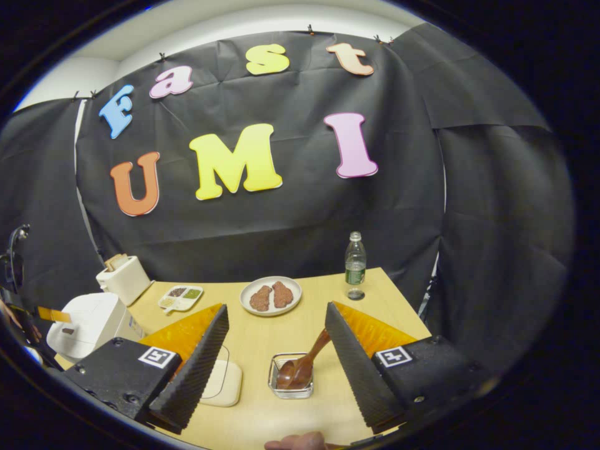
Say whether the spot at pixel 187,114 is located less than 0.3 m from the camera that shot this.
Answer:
No
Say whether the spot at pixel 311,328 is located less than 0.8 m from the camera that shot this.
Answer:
Yes
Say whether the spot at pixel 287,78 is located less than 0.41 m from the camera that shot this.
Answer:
No
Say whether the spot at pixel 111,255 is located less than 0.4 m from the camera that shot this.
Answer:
No
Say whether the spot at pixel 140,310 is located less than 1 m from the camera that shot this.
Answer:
Yes
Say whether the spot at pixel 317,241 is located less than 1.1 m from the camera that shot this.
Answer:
Yes
